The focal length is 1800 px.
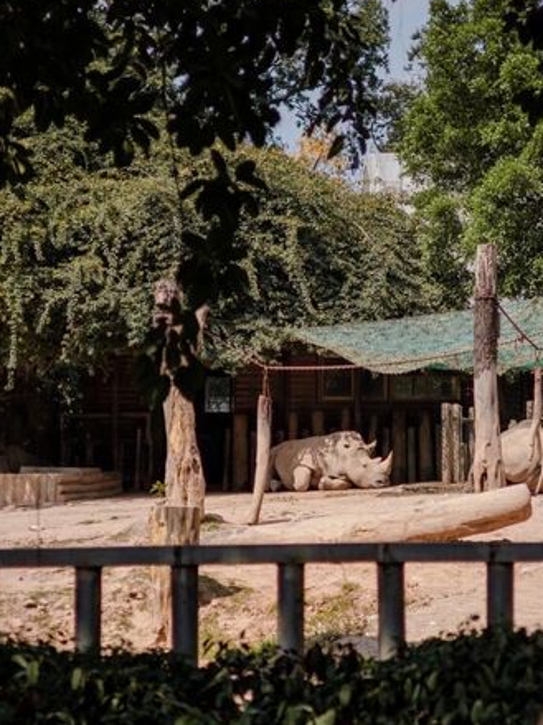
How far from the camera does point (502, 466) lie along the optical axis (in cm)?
2582

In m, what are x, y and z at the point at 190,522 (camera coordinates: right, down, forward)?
(-0.77, 1.53, 17.15)

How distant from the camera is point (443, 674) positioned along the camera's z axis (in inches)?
286

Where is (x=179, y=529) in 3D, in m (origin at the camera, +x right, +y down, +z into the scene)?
(-0.88, 1.59, 17.10)

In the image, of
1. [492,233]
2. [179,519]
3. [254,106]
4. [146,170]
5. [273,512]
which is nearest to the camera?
[254,106]

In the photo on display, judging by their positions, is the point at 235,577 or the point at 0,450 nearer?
the point at 235,577

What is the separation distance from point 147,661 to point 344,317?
26.5m

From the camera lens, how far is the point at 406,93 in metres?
59.4

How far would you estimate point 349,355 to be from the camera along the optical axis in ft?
102

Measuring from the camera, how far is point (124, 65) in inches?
356

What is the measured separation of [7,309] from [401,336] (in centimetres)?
698

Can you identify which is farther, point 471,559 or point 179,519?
point 179,519

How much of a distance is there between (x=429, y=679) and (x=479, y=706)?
0.45m

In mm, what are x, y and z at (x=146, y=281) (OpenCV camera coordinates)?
(-2216, -1424, 32008)

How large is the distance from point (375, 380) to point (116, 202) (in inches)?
276

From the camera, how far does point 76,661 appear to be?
7708 millimetres

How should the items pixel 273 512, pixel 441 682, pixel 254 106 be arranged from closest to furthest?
pixel 441 682
pixel 254 106
pixel 273 512

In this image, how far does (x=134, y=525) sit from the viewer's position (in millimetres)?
23947

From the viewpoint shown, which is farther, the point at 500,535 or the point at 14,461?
the point at 14,461

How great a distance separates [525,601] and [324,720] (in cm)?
1128

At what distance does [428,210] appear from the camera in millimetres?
42378

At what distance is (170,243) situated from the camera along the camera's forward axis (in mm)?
32070

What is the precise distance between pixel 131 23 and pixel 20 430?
2628 centimetres
